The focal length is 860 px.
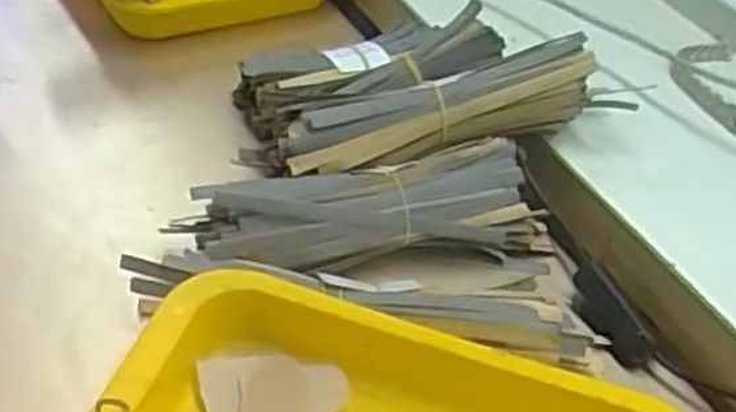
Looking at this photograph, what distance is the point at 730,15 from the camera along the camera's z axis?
64.1 centimetres

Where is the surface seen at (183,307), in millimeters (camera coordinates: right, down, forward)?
(-85, 47, 397)

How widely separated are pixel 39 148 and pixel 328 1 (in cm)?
25.3

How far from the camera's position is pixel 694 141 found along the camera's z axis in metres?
0.543

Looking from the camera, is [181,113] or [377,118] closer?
[377,118]

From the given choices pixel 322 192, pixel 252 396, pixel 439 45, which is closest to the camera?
pixel 252 396

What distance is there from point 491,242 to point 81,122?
272mm

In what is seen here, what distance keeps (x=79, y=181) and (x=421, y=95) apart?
0.210 metres

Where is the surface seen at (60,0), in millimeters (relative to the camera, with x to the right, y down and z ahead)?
(-221, -148, 621)

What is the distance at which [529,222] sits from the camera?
49.4cm

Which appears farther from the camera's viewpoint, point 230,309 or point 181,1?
point 181,1

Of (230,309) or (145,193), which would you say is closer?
(230,309)

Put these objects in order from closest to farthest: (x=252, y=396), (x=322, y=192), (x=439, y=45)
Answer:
(x=252, y=396), (x=322, y=192), (x=439, y=45)

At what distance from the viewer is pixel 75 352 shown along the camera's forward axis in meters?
0.422

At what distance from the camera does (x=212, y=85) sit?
1.975 feet

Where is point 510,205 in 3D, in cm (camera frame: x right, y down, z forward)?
(8.0, 0.0, 48.4)

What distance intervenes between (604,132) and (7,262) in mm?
358

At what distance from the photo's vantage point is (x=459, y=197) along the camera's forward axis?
1.571ft

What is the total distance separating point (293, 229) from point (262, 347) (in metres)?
0.063

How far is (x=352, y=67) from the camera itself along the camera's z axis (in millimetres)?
564

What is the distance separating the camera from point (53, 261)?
465 mm

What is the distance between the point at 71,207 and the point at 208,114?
0.382ft

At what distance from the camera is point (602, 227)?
499 millimetres
